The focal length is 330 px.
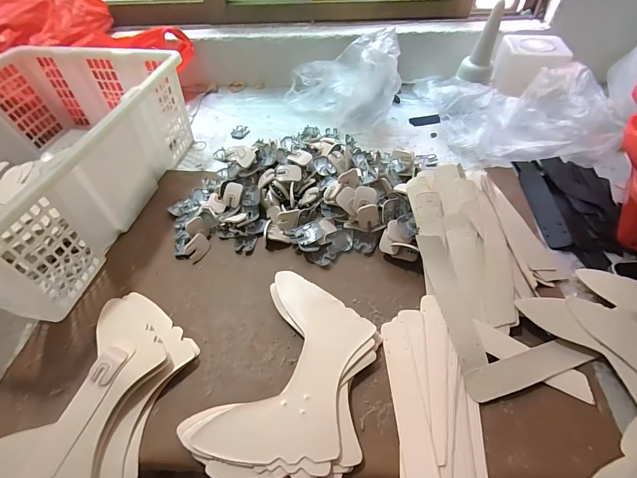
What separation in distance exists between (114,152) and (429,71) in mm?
722

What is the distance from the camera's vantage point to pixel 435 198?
45.0 cm

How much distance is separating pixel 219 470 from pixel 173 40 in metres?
0.833

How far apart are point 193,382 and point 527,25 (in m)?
0.970

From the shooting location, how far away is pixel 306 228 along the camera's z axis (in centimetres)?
48.6

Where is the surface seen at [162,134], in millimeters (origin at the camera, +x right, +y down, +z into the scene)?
(-282, -190, 589)

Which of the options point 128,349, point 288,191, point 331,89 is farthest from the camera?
point 331,89

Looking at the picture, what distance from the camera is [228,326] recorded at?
425 millimetres

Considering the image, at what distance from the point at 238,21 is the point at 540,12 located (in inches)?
27.04

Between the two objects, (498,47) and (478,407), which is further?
(498,47)

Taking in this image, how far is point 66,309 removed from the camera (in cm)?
43.4

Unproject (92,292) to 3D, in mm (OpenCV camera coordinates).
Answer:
(-319, 76, 458)

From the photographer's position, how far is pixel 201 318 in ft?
1.424

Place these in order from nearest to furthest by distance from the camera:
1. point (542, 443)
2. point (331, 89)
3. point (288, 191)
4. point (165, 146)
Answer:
point (542, 443) → point (288, 191) → point (165, 146) → point (331, 89)

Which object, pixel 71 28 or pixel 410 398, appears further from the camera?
pixel 71 28

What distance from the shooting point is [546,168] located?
22.78 inches

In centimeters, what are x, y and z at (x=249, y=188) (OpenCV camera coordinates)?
(-11.2, -8.2, 53.1)

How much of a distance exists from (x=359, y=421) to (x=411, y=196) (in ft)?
0.962

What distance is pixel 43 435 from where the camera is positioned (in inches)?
13.27

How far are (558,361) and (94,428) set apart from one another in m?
0.510

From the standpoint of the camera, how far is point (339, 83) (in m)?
0.670

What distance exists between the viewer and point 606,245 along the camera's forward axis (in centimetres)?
47.4

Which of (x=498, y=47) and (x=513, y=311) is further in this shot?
(x=498, y=47)
